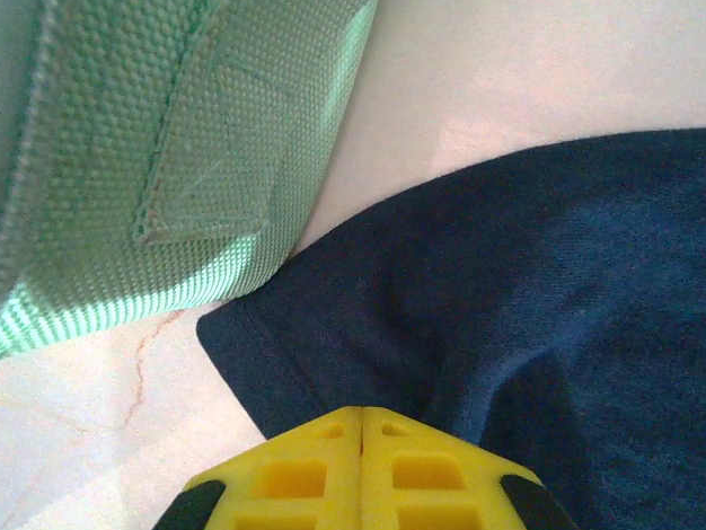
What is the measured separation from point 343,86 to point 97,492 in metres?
0.174

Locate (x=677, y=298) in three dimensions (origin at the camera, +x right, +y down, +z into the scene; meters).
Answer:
(0.071, 0.007, 0.095)

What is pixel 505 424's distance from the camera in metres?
0.109

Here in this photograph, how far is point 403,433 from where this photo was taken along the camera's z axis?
0.258ft

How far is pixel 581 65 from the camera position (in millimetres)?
96

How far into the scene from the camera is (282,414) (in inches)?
5.20

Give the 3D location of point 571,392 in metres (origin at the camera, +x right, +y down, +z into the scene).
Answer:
(0.051, 0.030, 0.103)

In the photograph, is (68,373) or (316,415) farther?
(68,373)

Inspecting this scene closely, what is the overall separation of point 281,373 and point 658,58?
12.0cm

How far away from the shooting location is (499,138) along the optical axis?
10.3 cm

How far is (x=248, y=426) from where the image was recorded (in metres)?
0.139

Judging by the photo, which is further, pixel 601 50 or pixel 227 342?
pixel 227 342

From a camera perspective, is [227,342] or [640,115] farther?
[227,342]

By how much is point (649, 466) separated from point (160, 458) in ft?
0.485

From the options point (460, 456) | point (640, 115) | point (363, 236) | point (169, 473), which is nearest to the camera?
point (460, 456)

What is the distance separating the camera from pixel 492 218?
0.105 meters

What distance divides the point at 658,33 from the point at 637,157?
2.5 centimetres

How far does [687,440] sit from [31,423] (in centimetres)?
22.2

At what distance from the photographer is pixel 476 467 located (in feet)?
0.216

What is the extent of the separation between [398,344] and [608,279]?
0.172ft

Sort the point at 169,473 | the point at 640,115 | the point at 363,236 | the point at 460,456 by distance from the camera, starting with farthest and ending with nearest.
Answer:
the point at 169,473
the point at 363,236
the point at 640,115
the point at 460,456

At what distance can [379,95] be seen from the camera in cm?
11.2

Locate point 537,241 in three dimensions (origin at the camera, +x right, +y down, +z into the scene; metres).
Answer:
(0.041, -0.005, 0.099)
